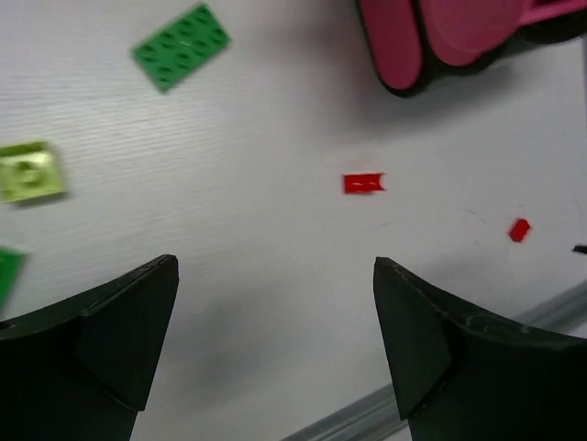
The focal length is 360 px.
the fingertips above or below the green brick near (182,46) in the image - Below
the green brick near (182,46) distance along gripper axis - 177 mm
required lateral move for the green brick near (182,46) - Left
